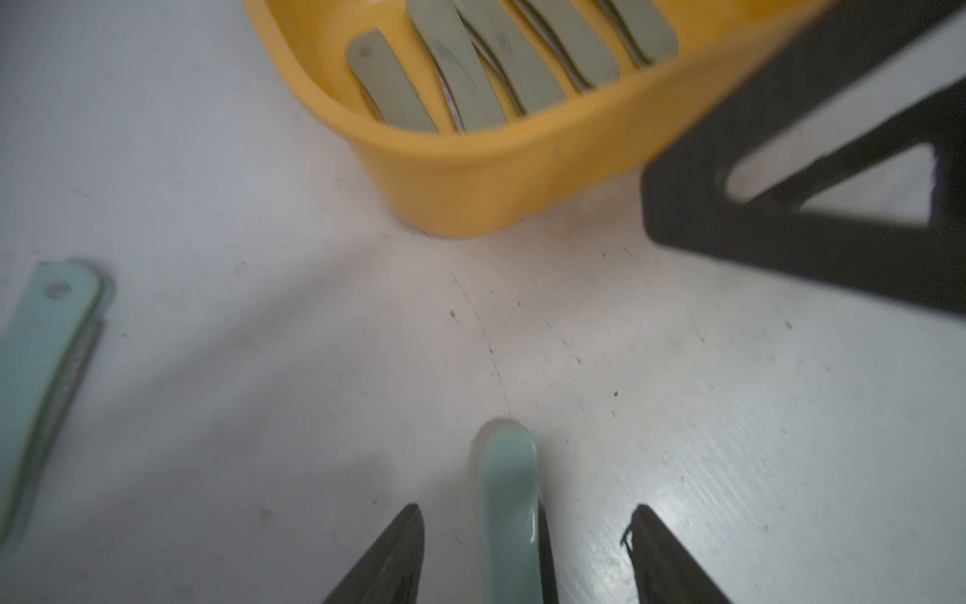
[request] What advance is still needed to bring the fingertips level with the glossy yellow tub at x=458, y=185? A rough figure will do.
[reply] Something like 5cm.
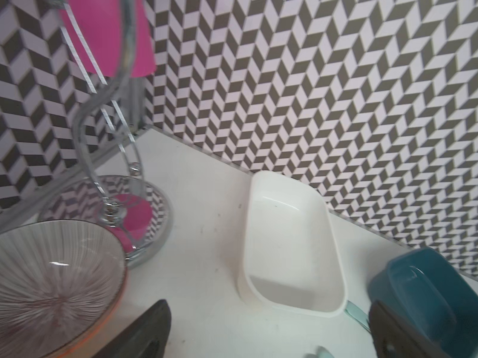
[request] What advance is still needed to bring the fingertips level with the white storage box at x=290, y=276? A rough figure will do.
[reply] Something like 18cm.
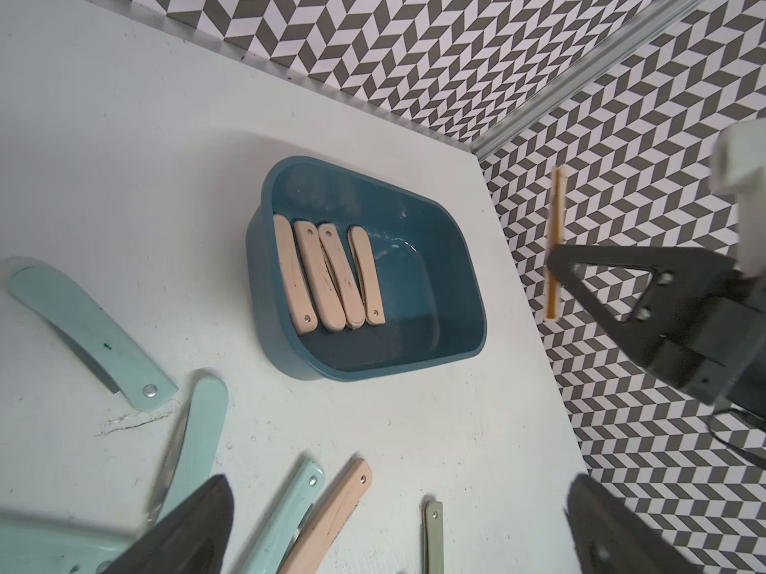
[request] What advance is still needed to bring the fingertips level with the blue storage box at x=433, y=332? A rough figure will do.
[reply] Something like 29cm.
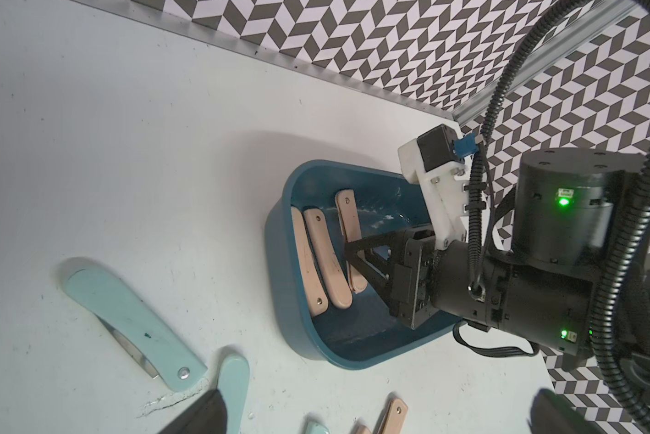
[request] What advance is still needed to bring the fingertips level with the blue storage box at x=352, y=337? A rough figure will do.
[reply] Something like 17cm.
